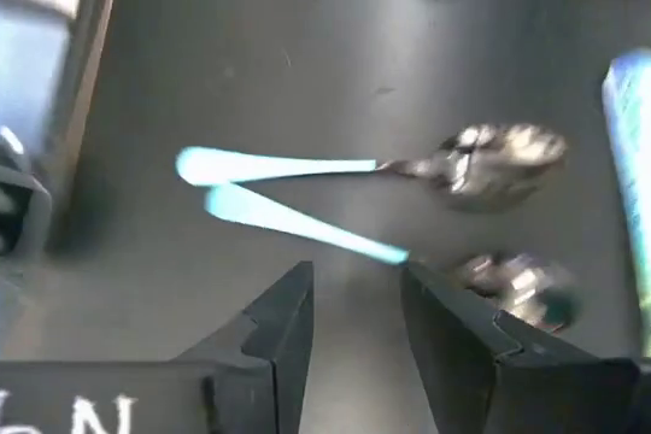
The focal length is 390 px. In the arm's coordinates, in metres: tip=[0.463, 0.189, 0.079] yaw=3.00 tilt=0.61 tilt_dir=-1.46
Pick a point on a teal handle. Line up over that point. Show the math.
Teal handle: at (209, 166)
Spot straight below the gripper: (379, 288)
Offset right in the picture ≈ -0.081 m
Offset up in the picture ≈ 0.059 m
Picture right, in the arm's axes = (cos(yaw), sin(yaw)) = (cos(3.00), sin(3.00)) = (-0.990, 0.141)
Picture up, in the arm's axes = (-sin(yaw), cos(yaw)) = (-0.141, -0.990)
Move = offset right × picture right + offset up × picture up = -0.081 × (-0.990, 0.141) + 0.059 × (-0.141, -0.990) = (0.072, -0.070) m
New position = tip + move = (0.463, 0.189) + (0.072, -0.070) = (0.535, 0.119) m
Distance to move = √(0.072² + (-0.070)²) = 0.100 m
Lined up before the move (within 0.02 m)? 0.100 ≥ 0.02, so no
